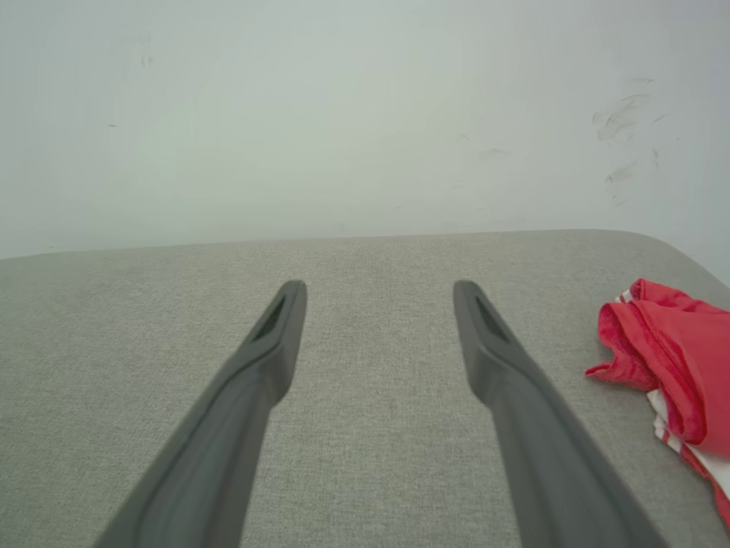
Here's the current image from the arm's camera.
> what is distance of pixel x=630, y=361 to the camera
The depth is 0.253m.
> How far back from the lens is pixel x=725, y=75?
Maybe 0.493m.
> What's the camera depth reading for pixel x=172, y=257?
Depth: 0.508m.
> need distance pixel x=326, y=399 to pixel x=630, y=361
approx 0.217m
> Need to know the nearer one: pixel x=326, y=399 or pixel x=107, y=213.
Pixel x=326, y=399, it seems.
